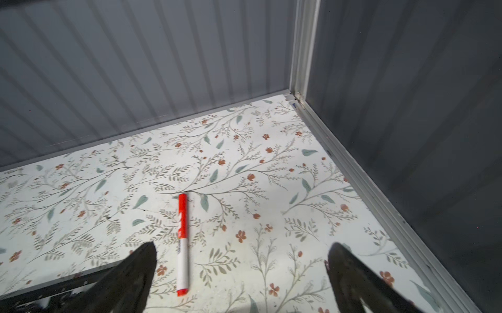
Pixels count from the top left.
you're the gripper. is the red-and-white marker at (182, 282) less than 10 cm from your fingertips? no
